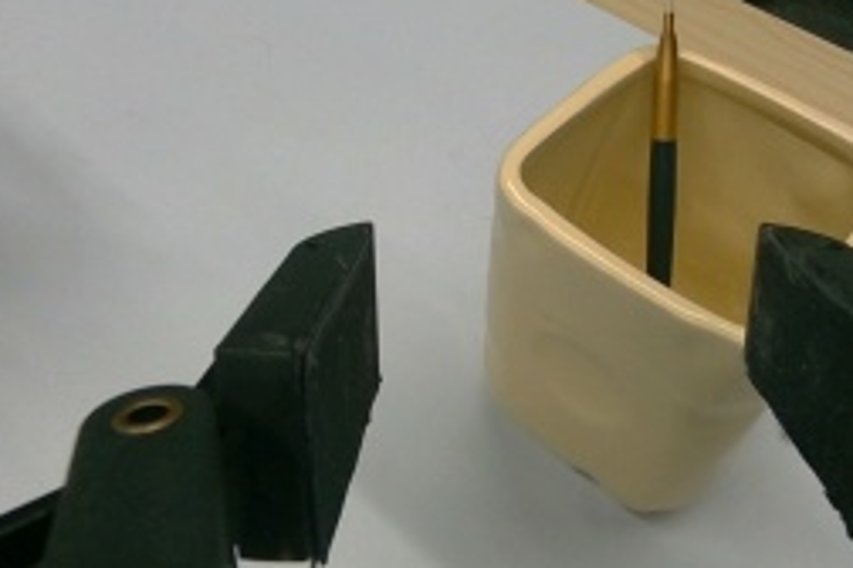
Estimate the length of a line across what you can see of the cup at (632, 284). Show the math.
Actual size ≈ 12.7 cm
Endpoints: (531, 434), (766, 87)
Apparent size = √((766 - 531)² + (434 - 87)²) = 419 px
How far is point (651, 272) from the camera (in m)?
0.224
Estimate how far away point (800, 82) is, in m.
0.422
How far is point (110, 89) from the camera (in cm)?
34.9
